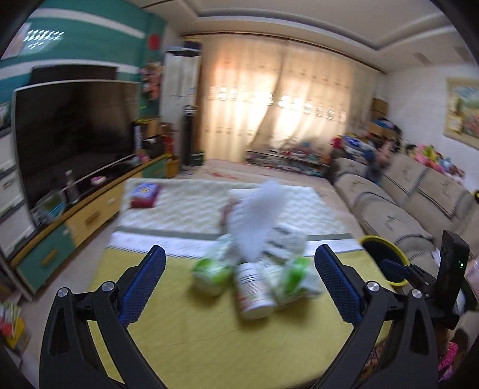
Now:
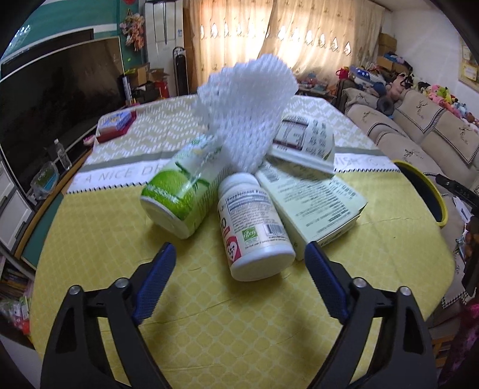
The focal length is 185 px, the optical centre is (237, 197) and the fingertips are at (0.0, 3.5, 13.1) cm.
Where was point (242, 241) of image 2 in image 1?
[248, 299]
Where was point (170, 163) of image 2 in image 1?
[209, 253]
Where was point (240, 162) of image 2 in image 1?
[248, 256]
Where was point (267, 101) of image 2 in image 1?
[267, 217]
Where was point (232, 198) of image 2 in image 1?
[244, 277]
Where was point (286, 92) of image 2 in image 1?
[279, 209]
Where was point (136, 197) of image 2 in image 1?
[177, 267]
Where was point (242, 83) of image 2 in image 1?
[254, 208]
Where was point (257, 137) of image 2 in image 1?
[259, 240]
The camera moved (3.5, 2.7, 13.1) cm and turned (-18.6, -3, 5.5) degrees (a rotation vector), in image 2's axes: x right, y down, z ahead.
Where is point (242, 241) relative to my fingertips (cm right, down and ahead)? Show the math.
Match in image 1: (248, 299)
Lens distortion: too large to triangulate
Estimated depth ≈ 11.5 cm
Right of the camera = (x - centre x) * depth / focal length = (242 - 237) * 11.5 / 185 = 0.3 cm
Down from the camera = (y - centre y) * depth / focal length = (241 - 197) * 11.5 / 185 = 2.7 cm
From the fingertips = (right, down, depth) - fingertips = (0.3, 2.7, 11.5) - (0.0, 3.5, 13.1) = (0.3, -0.8, -1.6) cm
Would closing now pinch that exact spot? maybe
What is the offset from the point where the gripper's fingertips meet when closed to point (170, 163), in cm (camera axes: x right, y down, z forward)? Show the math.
Match in image 1: (209, 253)
Lens distortion: small
With the camera's turn undone = (209, 253) rotated by (18.6, 3, -5.5) degrees = (222, 193)
Shift in x = 222 - 170 = 52 px
Pixels from centre = 222 - 237 = -15 px
Depth = (focal length * move right - pixels from centre * move ahead) / shift = (185 * 3.5 - (-15) * 13.1) / 52 = (647.5 - (-196.5)) / 52 = 844 / 52 = 16.2 cm
Right of the camera ≈ -6.3 cm
Down from the camera ≈ -3.1 cm
From the fingertips = (right, down, depth) - fingertips = (-6.3, -3.1, 16.2) - (0.0, 3.5, 13.1) = (-6.3, -6.6, 3.1) cm
Would closing now pinch that exact spot? no
